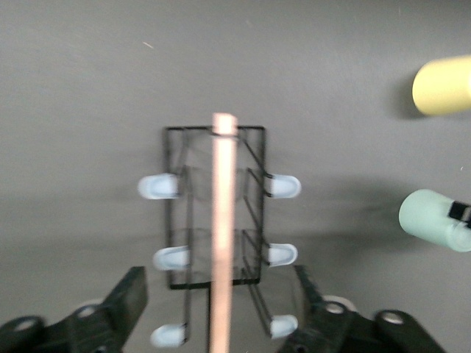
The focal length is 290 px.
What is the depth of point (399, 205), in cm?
43.6
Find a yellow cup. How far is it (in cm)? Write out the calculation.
Pixel: (442, 82)
Opposite edges: (439, 59), (446, 113)
Size in the image = √((446 - 439)² + (113 - 59)²) = 54 px
Physical size ≈ 7.4 cm
Distance from the camera = focal length × physical size / size in the image = 290 × 7.4 / 54 = 39.7 cm
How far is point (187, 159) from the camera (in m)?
0.38
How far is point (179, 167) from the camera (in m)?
0.38
